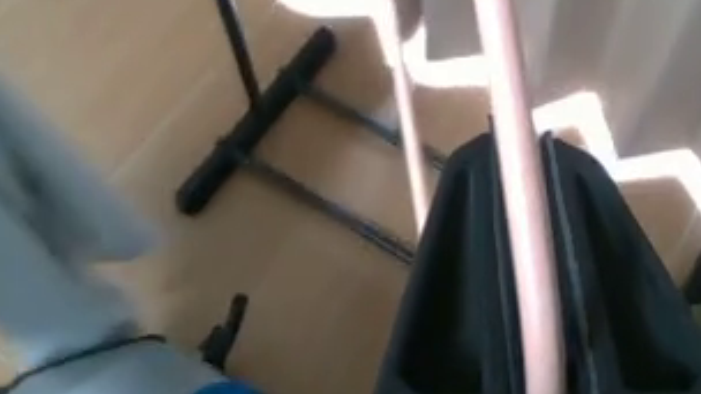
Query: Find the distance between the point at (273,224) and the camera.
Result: 116.8 cm
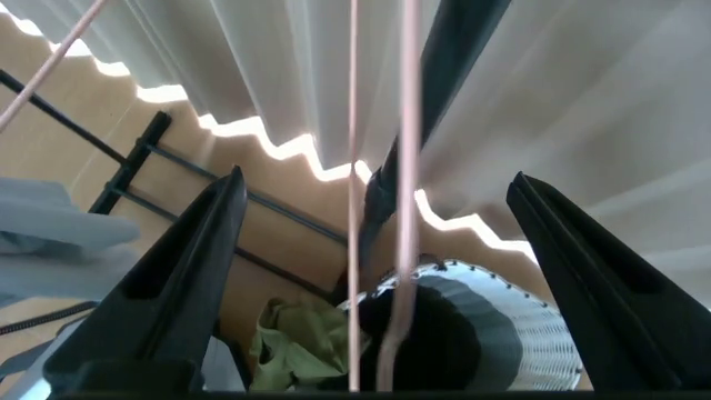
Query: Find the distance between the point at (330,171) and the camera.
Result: 107.3 cm
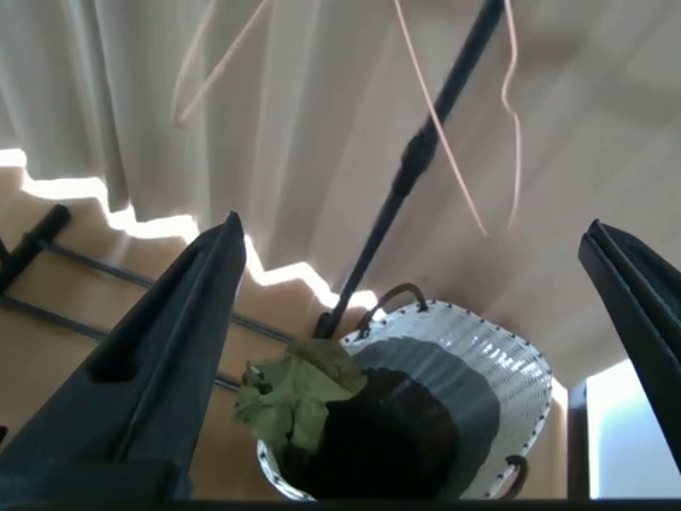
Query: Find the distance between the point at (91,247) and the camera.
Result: 117.9 cm
